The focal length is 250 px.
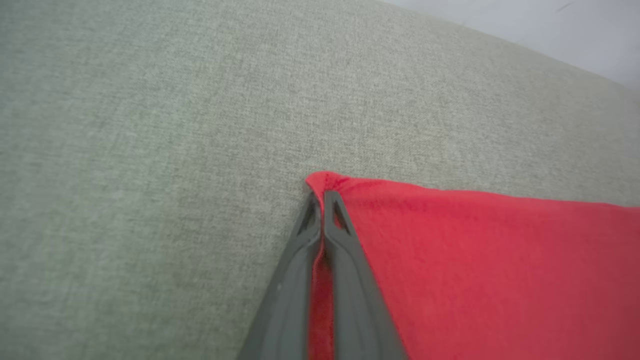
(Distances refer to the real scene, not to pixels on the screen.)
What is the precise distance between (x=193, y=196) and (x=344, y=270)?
61 mm

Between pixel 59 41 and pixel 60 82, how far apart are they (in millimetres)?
28

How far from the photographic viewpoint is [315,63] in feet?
0.42

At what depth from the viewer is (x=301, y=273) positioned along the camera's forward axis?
65 mm

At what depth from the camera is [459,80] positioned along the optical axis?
143mm

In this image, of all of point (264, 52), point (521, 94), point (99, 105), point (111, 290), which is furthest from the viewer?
point (521, 94)

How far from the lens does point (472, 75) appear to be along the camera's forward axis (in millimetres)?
148

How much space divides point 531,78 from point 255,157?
0.19 m

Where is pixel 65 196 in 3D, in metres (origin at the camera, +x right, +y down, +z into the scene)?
(-0.090, 0.008, 0.083)

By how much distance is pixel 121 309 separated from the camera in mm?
73

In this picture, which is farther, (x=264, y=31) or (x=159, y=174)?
(x=264, y=31)

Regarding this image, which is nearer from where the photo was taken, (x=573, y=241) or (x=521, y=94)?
(x=573, y=241)

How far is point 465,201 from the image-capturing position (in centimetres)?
10.7

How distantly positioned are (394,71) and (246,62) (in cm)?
8.0

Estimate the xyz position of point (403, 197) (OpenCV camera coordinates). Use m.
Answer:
(0.036, 0.010, 0.102)

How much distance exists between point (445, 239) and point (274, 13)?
148mm

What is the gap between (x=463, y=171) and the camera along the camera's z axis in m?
0.12

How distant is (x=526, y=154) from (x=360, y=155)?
9.6 cm

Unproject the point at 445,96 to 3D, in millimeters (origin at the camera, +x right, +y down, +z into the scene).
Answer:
(71, -43, 134)

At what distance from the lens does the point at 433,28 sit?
0.16 m

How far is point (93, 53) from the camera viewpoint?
108mm

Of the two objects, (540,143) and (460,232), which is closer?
(460,232)

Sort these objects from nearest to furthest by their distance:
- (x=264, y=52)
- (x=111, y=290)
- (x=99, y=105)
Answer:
(x=111, y=290) → (x=99, y=105) → (x=264, y=52)
